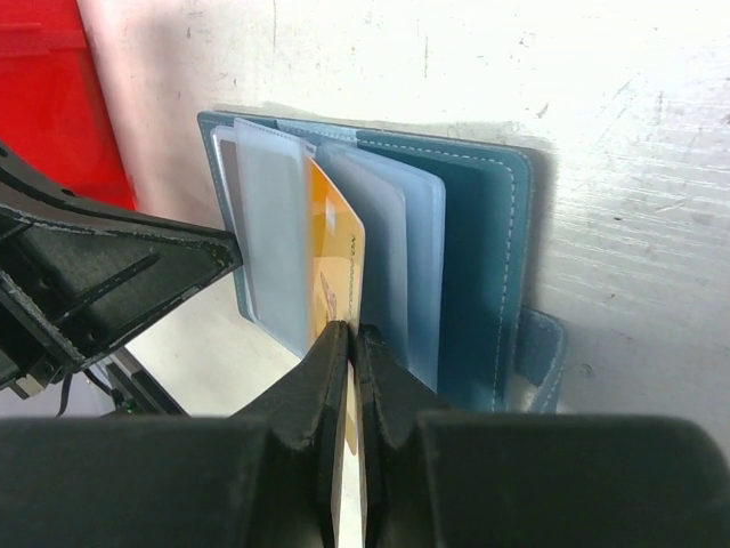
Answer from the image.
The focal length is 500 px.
What depth does the camera see the gold card at (332,264) at? I need it in inches. Answer in JSON. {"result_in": 5.7}
What's the camera depth reading for the spot at (225,203)? I need it in inches. Answer in JSON. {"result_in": 8.9}
The spot at (679,410) closer than the spot at (459,338)? Answer in JSON. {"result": true}
What distance is the spot at (103,74) from the camera at? I need it in inches. Answer in JSON. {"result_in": 11.9}
which is nearer, the spot at (244,291) or the spot at (451,187)
Answer in JSON. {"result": "spot at (451,187)"}
